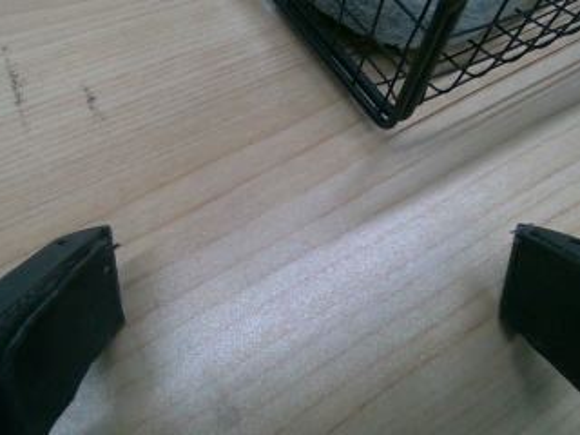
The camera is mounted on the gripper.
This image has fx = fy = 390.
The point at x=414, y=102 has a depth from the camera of 0.10 m.
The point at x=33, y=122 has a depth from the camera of 0.12 m.
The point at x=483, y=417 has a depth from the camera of 0.09 m.
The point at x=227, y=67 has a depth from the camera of 0.13 m.
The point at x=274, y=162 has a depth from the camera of 0.12 m.
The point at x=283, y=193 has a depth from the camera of 0.11 m.
